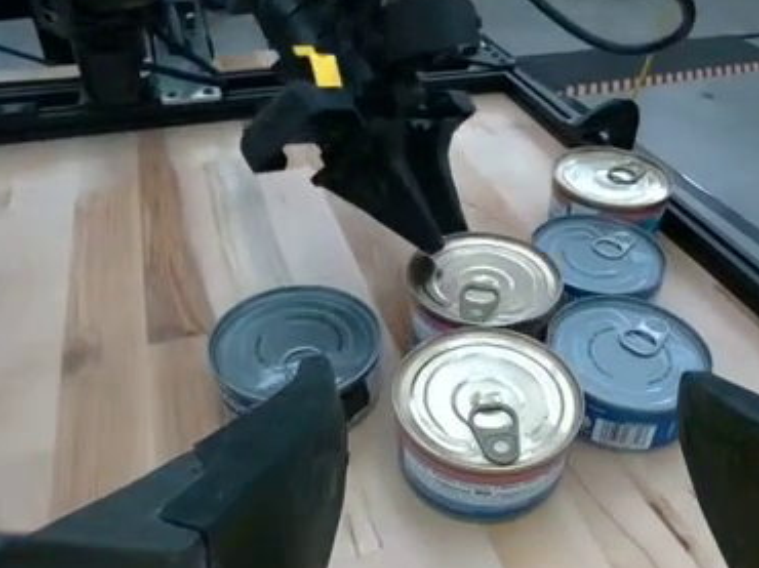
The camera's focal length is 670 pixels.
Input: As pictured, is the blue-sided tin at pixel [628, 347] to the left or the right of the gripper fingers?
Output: right
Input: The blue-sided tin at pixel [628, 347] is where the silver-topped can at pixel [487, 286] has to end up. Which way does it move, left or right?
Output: right
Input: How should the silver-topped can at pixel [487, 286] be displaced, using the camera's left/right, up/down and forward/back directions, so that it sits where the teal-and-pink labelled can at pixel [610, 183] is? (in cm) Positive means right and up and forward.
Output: 9.2, 7.1, 10.6
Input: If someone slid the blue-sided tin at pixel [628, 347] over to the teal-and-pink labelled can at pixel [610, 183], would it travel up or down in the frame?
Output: up
